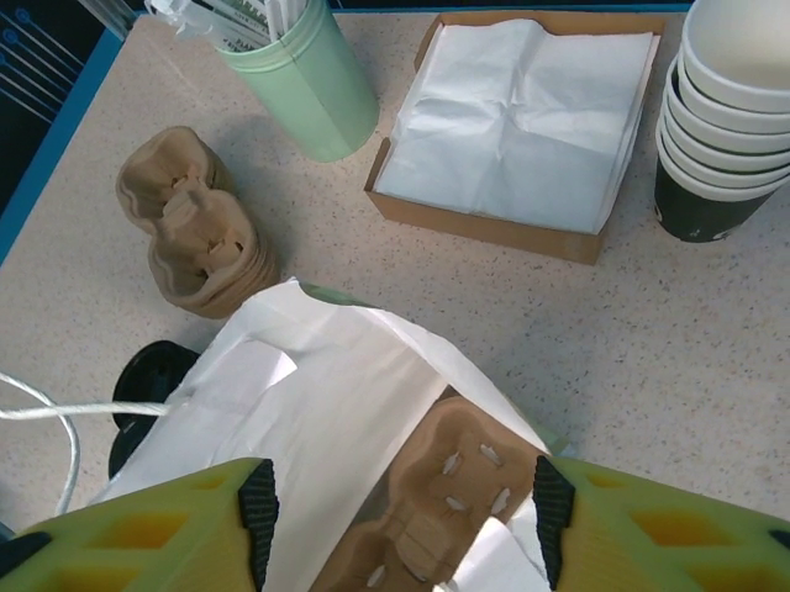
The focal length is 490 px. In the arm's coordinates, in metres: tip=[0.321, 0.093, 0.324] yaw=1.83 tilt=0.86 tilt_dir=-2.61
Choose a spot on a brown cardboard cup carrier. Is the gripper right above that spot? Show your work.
Brown cardboard cup carrier: at (475, 492)
Where the gripper would land: (524, 481)
Gap right in the picture ≈ -0.038 m
Gap up in the picture ≈ -0.007 m
Picture right, in the arm's axes = (cos(yaw), sin(yaw)) = (cos(1.83), sin(1.83)) = (-0.256, 0.967)
Picture up, in the arm's axes = (-sin(yaw), cos(yaw)) = (-0.967, -0.256)
Move = gap right × picture right + gap up × picture up = -0.038 × (-0.256, 0.967) + (-0.007) × (-0.967, -0.256) = (0.016, -0.035) m
Goal = tip + move = (0.321, 0.093) + (0.016, -0.035) = (0.337, 0.058) m
Length of the move = √(0.016² + (-0.035)²) = 0.038 m
Lined up (within 0.02 m)? 0.038 ≥ 0.02, so no
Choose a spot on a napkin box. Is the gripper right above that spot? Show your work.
Napkin box: at (517, 110)
Where the gripper would land: (524, 481)
Gap right in the picture ≈ 0.026 m
Gap up in the picture ≈ 0.310 m
Picture right, in the arm's axes = (cos(yaw), sin(yaw)) = (cos(1.83), sin(1.83)) = (-0.256, 0.967)
Picture up, in the arm's axes = (-sin(yaw), cos(yaw)) = (-0.967, -0.256)
Move = gap right × picture right + gap up × picture up = 0.026 × (-0.256, 0.967) + 0.310 × (-0.967, -0.256) = (-0.306, -0.054) m
Goal = tip + move = (0.321, 0.093) + (-0.306, -0.054) = (0.015, 0.039) m
Length of the move = √((-0.306)² + (-0.054)²) = 0.311 m
Lined up (within 0.02 m)? 0.311 ≥ 0.02, so no
